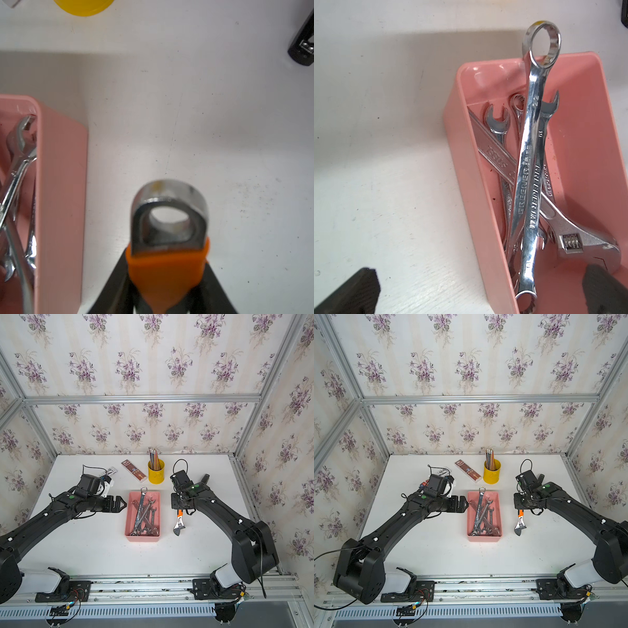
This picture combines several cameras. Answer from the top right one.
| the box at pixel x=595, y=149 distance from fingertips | 20 centimetres. |
